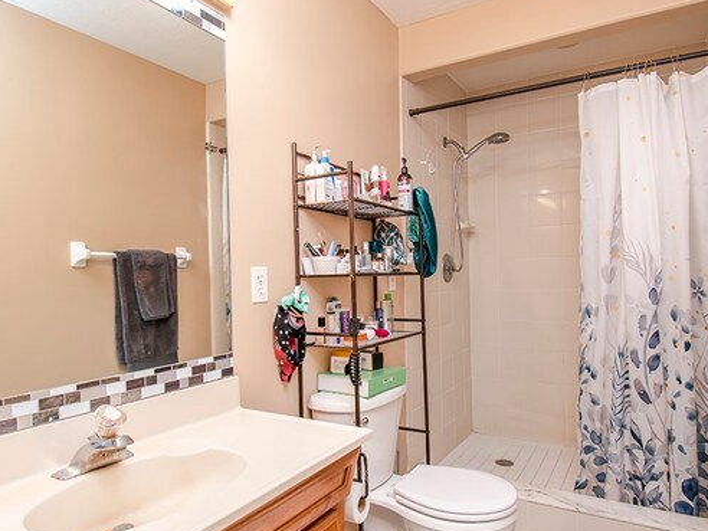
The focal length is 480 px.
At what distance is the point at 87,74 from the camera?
46.2 inches

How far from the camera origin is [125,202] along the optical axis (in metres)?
1.23

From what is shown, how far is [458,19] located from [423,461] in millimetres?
2243

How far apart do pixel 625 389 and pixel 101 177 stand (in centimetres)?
221

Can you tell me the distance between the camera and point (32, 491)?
91 centimetres

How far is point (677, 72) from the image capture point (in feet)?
6.94

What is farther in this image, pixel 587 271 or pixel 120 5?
pixel 587 271

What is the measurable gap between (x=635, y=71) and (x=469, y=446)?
89.6 inches

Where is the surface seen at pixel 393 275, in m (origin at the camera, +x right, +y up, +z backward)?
(0.18, -0.05, -2.19)

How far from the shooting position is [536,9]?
87.2 inches

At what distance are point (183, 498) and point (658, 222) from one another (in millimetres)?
2112

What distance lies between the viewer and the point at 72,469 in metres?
0.98

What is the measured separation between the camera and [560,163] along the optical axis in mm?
2990

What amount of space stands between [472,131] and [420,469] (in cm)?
232

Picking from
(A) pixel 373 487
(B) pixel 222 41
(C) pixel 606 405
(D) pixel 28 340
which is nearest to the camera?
(D) pixel 28 340

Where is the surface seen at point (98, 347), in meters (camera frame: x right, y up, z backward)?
(-0.60, -0.20, -1.15)

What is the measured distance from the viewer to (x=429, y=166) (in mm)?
2754

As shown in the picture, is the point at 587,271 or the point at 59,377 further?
the point at 587,271

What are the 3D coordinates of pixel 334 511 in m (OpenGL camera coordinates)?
(-0.04, -0.58, -1.10)

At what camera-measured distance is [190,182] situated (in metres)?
1.41

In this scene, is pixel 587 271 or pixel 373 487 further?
pixel 587 271

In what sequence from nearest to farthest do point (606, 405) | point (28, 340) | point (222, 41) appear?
point (28, 340) < point (222, 41) < point (606, 405)

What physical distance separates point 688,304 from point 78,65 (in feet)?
7.56
